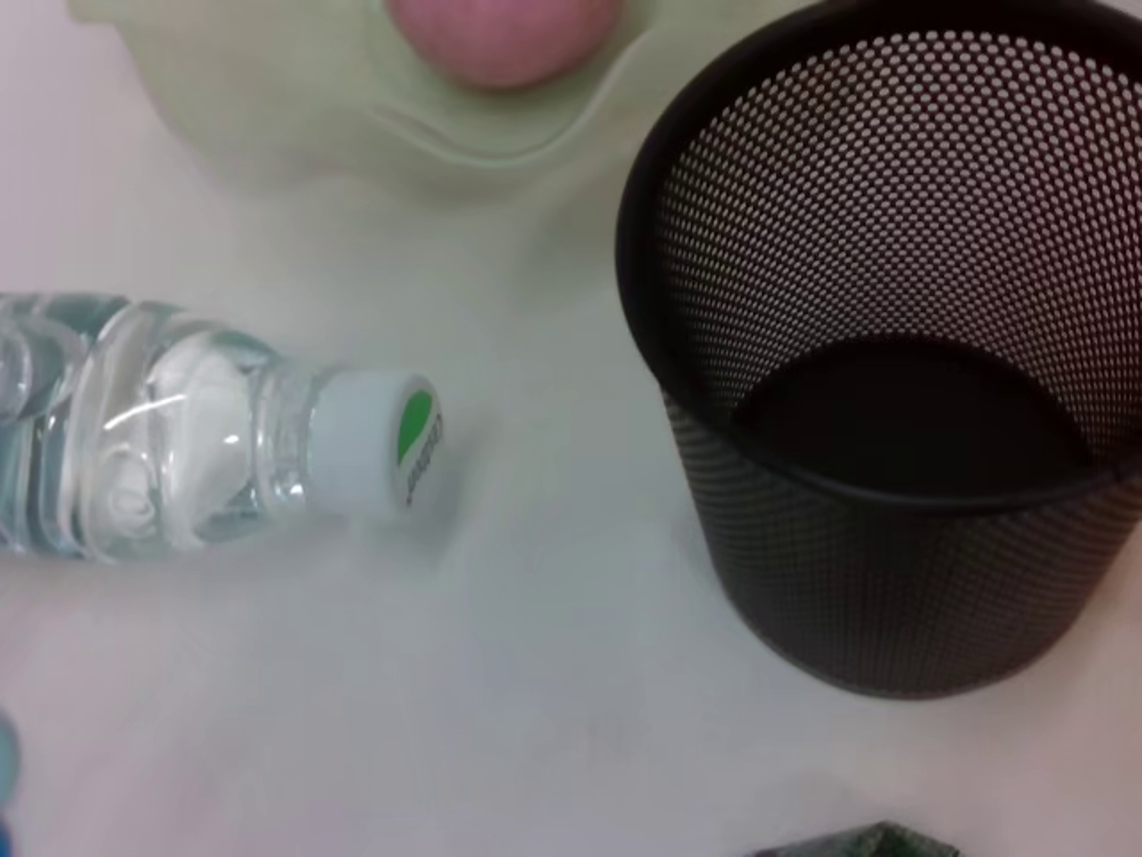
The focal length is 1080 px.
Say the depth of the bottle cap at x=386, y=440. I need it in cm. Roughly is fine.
22 cm.
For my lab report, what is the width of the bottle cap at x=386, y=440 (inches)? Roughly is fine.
1 in.
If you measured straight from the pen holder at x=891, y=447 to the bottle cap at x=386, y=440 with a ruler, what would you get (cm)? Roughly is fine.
11 cm.
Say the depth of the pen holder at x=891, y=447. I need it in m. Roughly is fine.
0.24 m.
